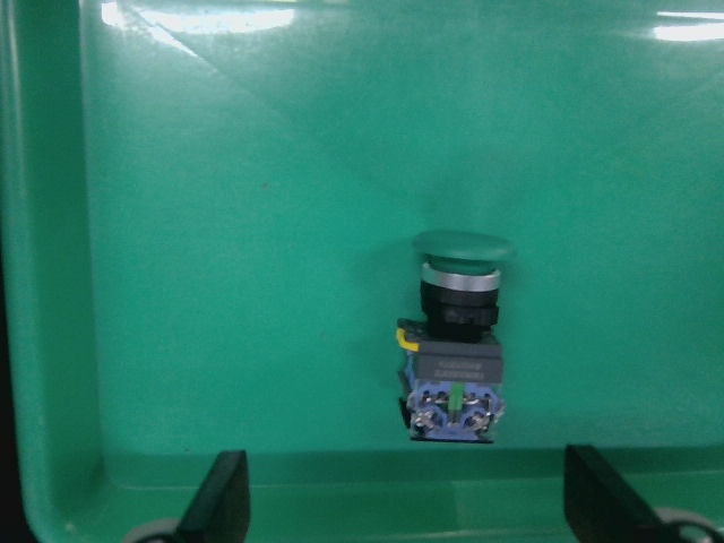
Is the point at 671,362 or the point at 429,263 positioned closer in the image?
the point at 429,263

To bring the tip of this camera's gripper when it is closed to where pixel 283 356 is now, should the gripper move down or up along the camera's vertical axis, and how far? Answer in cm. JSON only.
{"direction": "up", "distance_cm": 2.3}

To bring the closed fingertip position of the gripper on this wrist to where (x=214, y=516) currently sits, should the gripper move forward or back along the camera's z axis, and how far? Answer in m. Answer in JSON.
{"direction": "back", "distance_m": 0.046}

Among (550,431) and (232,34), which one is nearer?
(232,34)

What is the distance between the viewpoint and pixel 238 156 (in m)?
0.209

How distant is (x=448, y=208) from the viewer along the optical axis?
0.712 ft

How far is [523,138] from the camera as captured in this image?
0.214m

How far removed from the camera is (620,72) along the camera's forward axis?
21.1 cm

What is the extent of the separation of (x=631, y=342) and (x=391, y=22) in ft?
0.553

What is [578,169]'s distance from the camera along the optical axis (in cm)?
21.7

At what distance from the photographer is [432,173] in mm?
214

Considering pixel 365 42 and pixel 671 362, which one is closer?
pixel 365 42

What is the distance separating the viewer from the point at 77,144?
0.663 feet

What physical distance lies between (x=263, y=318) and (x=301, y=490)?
0.251ft

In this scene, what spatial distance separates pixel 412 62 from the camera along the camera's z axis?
20.7 cm

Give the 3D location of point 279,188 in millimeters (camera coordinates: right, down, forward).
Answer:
(-34, -34, 212)

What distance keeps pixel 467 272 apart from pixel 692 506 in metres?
0.153

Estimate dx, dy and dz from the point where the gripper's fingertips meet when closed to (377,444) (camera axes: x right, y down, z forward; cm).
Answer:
(-0.6, 1.7, 6.9)

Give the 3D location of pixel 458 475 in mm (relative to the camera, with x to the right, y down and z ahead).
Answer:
(42, 90, 233)

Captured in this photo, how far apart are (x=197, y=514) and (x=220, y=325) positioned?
0.111m

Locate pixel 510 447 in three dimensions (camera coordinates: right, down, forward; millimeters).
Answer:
(66, 78, 235)

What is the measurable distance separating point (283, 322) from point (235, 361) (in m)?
0.026

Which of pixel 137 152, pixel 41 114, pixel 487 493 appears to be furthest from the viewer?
pixel 487 493

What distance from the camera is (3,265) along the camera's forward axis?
189 millimetres

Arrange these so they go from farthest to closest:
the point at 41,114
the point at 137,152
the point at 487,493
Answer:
the point at 487,493, the point at 137,152, the point at 41,114

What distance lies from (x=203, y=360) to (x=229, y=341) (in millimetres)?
14

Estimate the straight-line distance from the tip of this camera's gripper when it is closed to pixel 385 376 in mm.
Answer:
66
